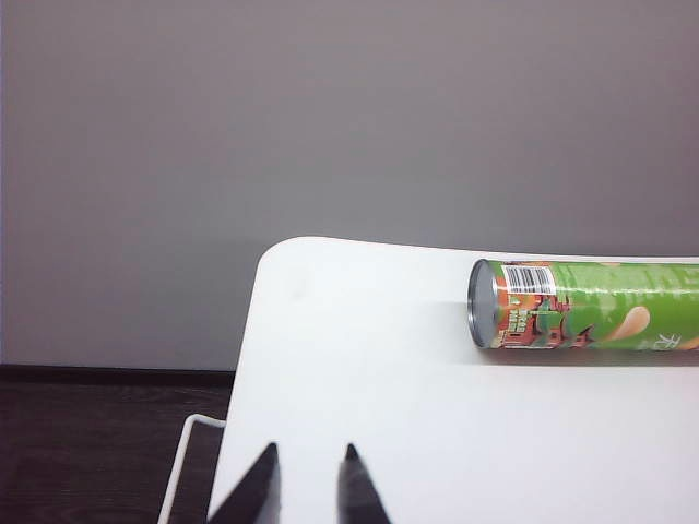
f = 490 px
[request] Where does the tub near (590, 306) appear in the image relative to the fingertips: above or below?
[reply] above
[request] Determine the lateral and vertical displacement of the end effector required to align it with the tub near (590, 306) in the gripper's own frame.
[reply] 164 mm to the right, 109 mm down
